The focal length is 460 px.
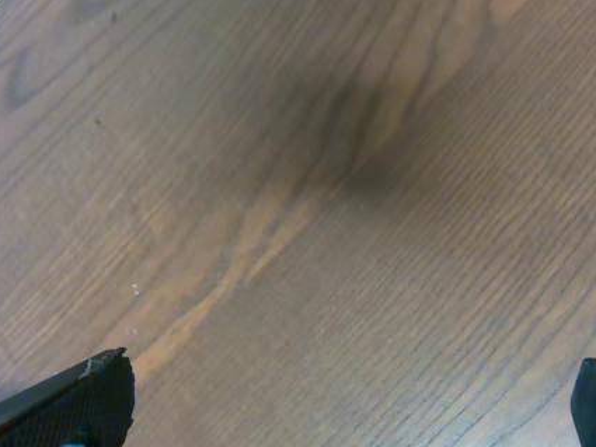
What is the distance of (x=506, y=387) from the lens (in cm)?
23.1

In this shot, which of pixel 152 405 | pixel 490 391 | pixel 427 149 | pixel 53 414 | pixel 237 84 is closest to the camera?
pixel 53 414

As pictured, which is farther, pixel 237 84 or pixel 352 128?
pixel 237 84

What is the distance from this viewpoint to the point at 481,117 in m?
0.260

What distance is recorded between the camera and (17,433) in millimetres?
69

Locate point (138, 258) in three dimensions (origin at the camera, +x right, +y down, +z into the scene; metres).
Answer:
(-0.109, 0.024, 0.327)

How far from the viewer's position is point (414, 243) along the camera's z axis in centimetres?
26.1

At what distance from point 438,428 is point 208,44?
29.7 cm

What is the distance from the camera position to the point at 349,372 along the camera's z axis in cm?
26.2

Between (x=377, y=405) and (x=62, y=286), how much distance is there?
23.9 cm

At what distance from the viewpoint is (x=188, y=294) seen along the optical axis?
1.009 ft

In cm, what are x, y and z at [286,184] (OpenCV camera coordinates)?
(-0.6, -2.5, 29.7)

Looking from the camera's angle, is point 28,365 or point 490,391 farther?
point 28,365

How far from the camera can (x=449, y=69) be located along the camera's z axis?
0.272 meters

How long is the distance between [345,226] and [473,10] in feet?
0.515

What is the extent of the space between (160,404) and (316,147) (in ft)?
0.632

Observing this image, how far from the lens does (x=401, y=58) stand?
28.5 centimetres

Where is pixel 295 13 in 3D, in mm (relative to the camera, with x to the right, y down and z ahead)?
(-1, -146, 318)

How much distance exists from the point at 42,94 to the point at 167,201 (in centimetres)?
15.5

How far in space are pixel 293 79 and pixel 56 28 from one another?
0.722 feet

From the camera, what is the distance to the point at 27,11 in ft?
1.343

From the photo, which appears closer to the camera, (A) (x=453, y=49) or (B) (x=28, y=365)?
(A) (x=453, y=49)

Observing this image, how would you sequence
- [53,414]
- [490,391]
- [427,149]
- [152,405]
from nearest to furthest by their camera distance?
[53,414]
[490,391]
[427,149]
[152,405]
